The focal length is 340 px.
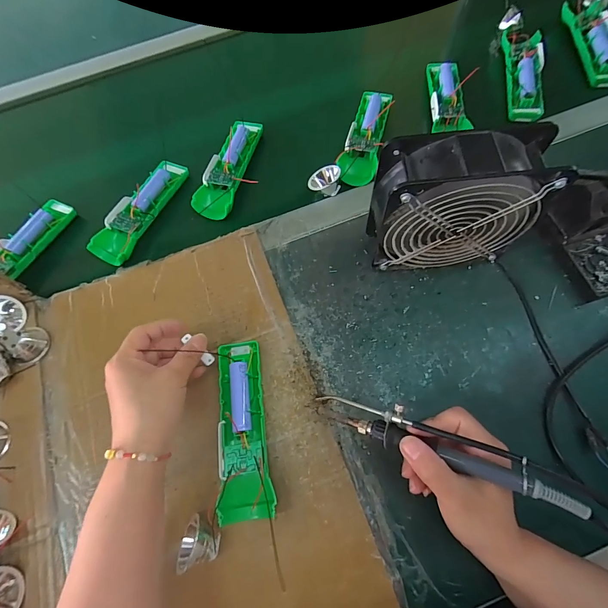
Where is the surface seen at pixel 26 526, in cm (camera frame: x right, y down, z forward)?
(-25.1, 20.1, 30.8)

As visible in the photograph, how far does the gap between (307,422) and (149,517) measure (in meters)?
0.153

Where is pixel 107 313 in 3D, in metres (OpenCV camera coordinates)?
(-0.224, 0.011, 0.389)

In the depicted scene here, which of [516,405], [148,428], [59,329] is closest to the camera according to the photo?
[148,428]

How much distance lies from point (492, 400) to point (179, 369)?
0.972ft

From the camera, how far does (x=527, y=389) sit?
33.6cm

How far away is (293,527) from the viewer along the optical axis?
30.5 centimetres

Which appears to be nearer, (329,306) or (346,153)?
(329,306)

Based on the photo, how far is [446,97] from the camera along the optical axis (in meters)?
0.424

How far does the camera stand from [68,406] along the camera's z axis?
354mm

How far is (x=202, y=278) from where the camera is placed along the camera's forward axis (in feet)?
1.317

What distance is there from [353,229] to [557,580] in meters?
0.354

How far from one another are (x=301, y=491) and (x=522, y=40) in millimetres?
596

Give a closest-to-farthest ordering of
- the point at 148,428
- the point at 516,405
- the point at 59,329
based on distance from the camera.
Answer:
the point at 148,428, the point at 516,405, the point at 59,329

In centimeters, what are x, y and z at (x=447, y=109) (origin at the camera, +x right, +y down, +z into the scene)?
(17.7, -24.0, 42.0)

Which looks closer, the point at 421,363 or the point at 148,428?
the point at 148,428

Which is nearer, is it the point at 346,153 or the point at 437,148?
the point at 437,148

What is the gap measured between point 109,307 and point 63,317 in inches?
2.06

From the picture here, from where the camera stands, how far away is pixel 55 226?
428 mm

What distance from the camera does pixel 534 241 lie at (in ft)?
1.222

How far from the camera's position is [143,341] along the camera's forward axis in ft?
0.987

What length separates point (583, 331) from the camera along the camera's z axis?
344 millimetres

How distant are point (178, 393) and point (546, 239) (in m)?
0.403
